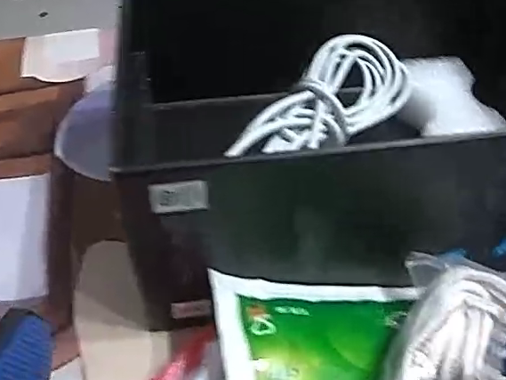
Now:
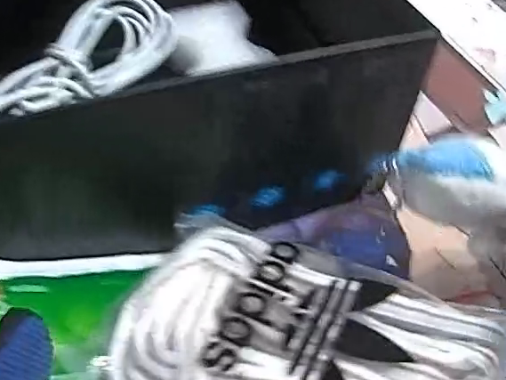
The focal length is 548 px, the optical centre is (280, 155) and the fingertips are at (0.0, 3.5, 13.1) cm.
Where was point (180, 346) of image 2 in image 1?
out of view
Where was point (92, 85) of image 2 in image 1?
[344, 123]
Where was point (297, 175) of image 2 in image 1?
out of view
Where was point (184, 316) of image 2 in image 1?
[466, 354]
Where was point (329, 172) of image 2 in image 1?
out of view
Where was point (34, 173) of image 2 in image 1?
[309, 200]
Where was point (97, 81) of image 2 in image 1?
[348, 119]
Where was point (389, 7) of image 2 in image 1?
out of view
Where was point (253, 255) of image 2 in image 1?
[504, 300]
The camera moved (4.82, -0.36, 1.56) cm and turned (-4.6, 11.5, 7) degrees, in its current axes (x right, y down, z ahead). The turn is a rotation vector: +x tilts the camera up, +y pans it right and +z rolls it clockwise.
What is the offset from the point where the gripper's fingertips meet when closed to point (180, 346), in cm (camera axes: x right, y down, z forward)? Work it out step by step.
Same point in image 1: out of view, so can't triangulate
Estimated depth ≈ 11.8 cm
Right of the camera ≈ -2.3 cm
Down from the camera ≈ 4.4 cm
From the fingertips = (right, down, depth) - fingertips = (-2.3, 4.4, 11.8) - (0.0, 3.5, 13.1) = (-2.3, 0.9, -1.3) cm
Between the fingers? maybe
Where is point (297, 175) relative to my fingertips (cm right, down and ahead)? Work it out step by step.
Same point in image 1: out of view, so can't triangulate
Estimated depth ≈ 17.9 cm
Right of the camera = (x - centre x) · depth / focal length = (297 - 280) · 17.9 / 548 = 0.6 cm
Down from the camera = (y - centre y) · depth / focal length = (175 - 155) · 17.9 / 548 = 0.7 cm
From the fingertips = (right, down, depth) - fingertips = (0.6, 0.7, 17.9) - (0.0, 3.5, 13.1) = (0.6, -2.8, 4.8) cm
Between the fingers? no
